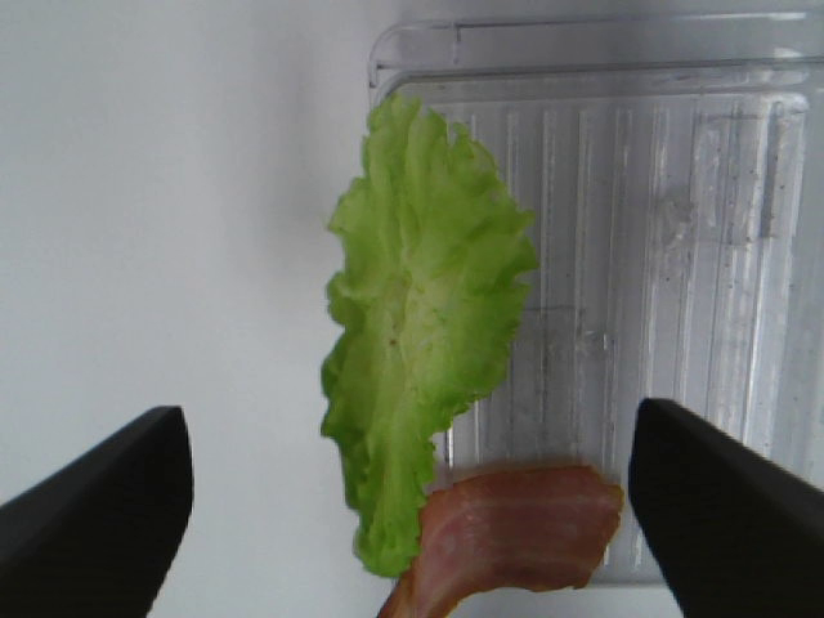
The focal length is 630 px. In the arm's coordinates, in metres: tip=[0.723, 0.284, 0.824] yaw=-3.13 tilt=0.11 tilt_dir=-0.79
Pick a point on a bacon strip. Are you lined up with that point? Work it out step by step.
Bacon strip: pixel (524, 528)
Going straight down, the gripper lands at: (420, 344)
Offset right in the image ≈ 0.037 m
Offset up in the image ≈ -0.080 m
Image right, in the arm's axes = (cos(yaw), sin(yaw)) = (cos(-3.13), sin(-3.13)) = (-1.000, -0.012)
Image up, in the arm's axes = (-sin(yaw), cos(yaw)) = (0.012, -1.000)
Move = offset right × image right + offset up × image up = 0.037 × (-1.000, -0.012) + (-0.080) × (0.012, -1.000) = (-0.038, 0.080) m
Target = tip + move = (0.723, 0.284) + (-0.038, 0.080) = (0.685, 0.364) m
Length of the move = √((-0.038)² + 0.080²) = 0.089 m
Lined up (within 0.02 m)? 0.089 ≥ 0.02, so no
